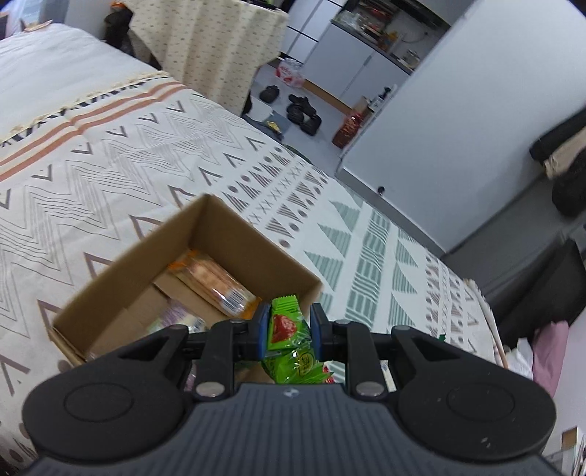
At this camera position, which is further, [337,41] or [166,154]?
[337,41]

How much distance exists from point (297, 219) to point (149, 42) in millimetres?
688

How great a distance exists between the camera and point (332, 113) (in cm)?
221.1

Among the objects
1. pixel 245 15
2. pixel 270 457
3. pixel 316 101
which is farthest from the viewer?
pixel 316 101

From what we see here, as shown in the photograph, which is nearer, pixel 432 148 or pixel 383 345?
pixel 383 345

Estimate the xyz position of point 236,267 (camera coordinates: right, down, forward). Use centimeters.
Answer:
(-6.1, 2.5, 30.0)

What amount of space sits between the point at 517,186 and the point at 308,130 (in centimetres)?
140.2

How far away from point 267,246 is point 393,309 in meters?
0.296

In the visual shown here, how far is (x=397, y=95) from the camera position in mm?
1209

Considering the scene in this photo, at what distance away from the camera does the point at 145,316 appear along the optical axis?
24.9cm

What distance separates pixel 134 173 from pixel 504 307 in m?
0.939

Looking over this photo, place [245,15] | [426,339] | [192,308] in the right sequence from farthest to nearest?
[245,15]
[192,308]
[426,339]

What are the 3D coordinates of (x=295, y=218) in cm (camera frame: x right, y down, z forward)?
(0.7, -4.5, 47.1)

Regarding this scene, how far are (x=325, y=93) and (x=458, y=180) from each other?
5.277ft

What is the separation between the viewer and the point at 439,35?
184.7cm

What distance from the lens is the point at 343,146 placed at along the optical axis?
180.4 centimetres

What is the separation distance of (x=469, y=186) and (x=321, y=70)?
176.5 cm

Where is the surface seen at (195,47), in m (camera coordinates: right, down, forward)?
(-0.270, -0.555, 0.586)

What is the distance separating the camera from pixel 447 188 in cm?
139.1

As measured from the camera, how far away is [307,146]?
1.633m

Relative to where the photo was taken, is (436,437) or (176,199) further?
(176,199)

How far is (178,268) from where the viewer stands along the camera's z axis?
281mm

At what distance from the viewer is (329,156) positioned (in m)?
1.680
